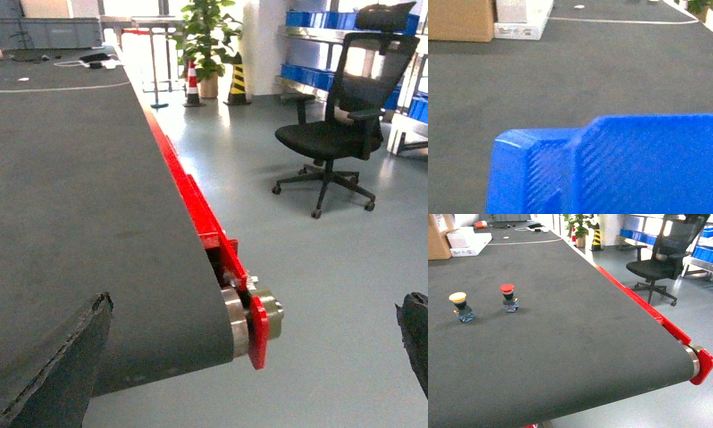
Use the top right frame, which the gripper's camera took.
**dist point [609, 199] to point [618, 155] (mm)?**
Roughly 10 mm.

**How far is point [618, 155] from where the picture was taken (mm)?**
Roughly 74 mm.

**Which of point [609, 199] and point [433, 172] is at the greater distance from the camera?**
Point [433, 172].

**Find out if point [532, 176] is farther than 200 mm from the camera**
No.

**Measure how far point [492, 74] and point [614, 52] are from each other. I need it in mm.**
Roughly 379 mm.

**Give me the depth of point [691, 103]. I need it in mm.**
Roughly 830 mm.

